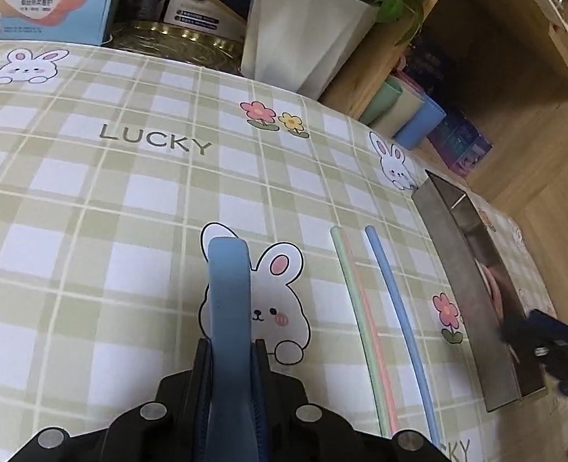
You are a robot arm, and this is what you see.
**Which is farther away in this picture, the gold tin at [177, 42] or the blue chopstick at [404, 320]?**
the gold tin

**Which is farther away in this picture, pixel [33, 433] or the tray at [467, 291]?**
the tray at [467, 291]

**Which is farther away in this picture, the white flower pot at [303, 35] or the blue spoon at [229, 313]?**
the white flower pot

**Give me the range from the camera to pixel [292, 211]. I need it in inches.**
around 10.6 inches

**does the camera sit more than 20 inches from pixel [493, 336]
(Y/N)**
N

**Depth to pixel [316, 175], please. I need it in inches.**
around 12.8 inches

